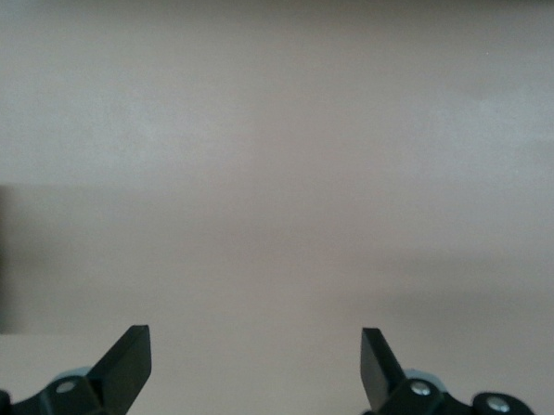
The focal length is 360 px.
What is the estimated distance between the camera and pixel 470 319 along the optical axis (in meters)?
0.590

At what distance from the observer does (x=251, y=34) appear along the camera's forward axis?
1.839 ft

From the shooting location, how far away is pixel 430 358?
59.8 cm

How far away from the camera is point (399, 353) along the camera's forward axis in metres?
0.599

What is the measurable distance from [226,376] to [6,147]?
528 millimetres

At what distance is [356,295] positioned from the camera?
23.33 inches

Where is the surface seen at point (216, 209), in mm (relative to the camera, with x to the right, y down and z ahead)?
(-98, 3, 587)

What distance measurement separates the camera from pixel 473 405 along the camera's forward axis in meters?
0.100

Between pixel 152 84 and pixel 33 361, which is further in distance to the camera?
pixel 33 361

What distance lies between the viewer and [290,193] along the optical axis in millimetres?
581

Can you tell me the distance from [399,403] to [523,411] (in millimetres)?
32

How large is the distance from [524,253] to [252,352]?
1.572ft

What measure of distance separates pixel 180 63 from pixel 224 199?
22.5 centimetres

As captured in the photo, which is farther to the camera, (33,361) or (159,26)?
(33,361)

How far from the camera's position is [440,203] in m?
0.575

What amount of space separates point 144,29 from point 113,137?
17.8 centimetres

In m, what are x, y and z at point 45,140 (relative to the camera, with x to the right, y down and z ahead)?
(-0.378, -0.109, 0.586)

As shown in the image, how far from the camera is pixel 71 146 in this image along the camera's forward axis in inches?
23.06

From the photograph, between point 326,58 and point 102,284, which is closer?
point 326,58

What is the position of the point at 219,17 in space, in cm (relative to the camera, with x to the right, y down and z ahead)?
(-9.0, -29.8, 56.0)

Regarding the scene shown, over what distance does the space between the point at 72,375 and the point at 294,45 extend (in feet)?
1.799
